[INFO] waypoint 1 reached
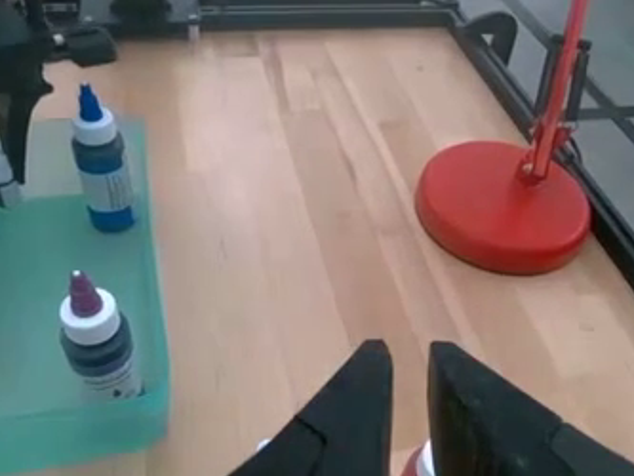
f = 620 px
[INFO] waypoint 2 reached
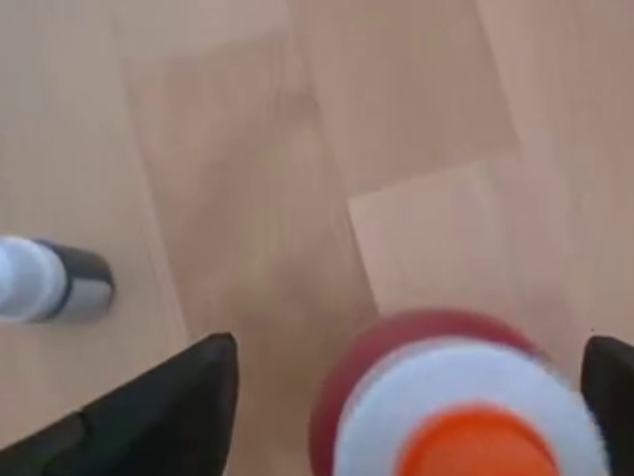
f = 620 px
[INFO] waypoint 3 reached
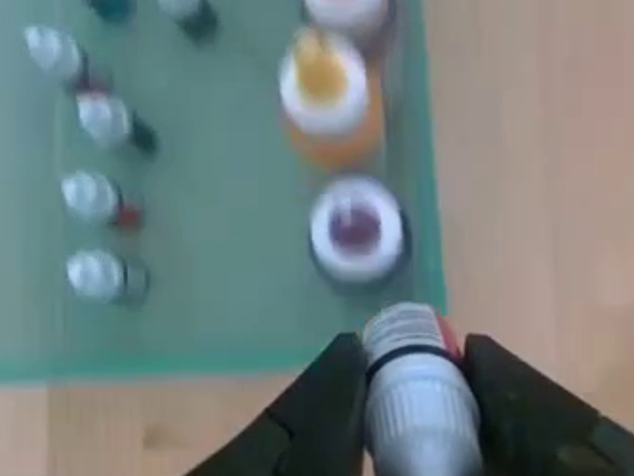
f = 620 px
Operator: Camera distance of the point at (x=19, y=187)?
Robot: 30.6 centimetres.
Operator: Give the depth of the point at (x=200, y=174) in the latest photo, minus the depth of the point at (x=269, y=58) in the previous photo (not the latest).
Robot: 12.8 centimetres.
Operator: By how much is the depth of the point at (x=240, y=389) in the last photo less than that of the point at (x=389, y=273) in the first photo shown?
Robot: 20.3 centimetres.
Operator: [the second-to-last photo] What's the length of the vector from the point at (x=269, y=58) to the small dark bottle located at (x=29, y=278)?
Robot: 8.2 centimetres.
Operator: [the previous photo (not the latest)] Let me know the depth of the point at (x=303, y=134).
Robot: 16.2 centimetres.
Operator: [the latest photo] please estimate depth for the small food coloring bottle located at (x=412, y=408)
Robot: 8.1 centimetres.
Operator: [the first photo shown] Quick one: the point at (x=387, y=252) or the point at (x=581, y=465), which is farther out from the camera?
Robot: The point at (x=387, y=252).
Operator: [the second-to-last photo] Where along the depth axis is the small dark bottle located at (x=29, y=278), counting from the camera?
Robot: 12.5 centimetres.
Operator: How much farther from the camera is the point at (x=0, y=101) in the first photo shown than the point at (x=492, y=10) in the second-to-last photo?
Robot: 25.3 centimetres.
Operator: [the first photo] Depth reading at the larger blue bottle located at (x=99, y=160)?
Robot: 43.7 centimetres.
